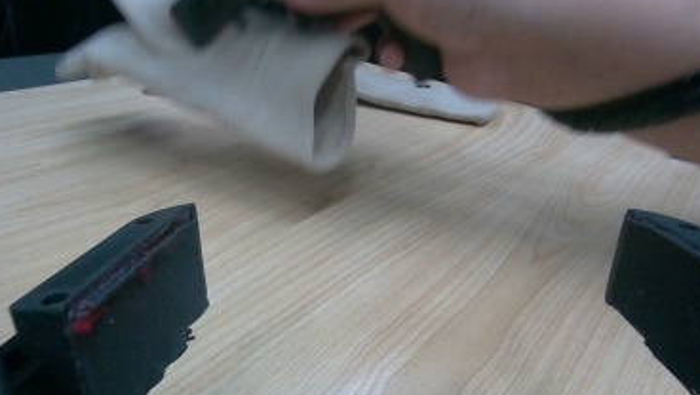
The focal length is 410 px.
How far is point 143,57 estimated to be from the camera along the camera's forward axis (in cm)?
26.0

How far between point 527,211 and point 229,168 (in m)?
0.198

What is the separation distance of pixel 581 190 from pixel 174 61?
10.73 inches

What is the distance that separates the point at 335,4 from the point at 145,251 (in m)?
0.166

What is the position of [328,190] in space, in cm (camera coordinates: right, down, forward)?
(-1.4, -0.4, 26.4)

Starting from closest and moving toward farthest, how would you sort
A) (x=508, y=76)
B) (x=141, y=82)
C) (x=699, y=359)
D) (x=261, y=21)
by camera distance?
(x=699, y=359), (x=508, y=76), (x=261, y=21), (x=141, y=82)

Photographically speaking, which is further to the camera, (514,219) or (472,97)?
(514,219)

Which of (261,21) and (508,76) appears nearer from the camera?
(508,76)

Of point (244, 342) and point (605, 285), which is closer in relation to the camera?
point (244, 342)

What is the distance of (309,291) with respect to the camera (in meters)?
0.186

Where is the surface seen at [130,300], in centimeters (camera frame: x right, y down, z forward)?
(-3.6, 1.7, 6.8)

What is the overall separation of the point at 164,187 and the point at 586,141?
330mm

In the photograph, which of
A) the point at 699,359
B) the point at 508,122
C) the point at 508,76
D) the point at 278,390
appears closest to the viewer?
the point at 699,359

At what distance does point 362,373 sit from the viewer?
15.0cm

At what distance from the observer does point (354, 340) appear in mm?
163

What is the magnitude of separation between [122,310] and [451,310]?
0.462 ft

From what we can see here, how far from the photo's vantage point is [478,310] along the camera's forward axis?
178 millimetres

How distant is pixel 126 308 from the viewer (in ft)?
0.221

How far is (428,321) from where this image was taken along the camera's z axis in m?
0.172

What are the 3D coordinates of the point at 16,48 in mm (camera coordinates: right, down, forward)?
(-996, -446, 1281)

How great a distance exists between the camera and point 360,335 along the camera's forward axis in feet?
0.542

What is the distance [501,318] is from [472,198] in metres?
0.102

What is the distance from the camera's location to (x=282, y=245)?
0.215 m
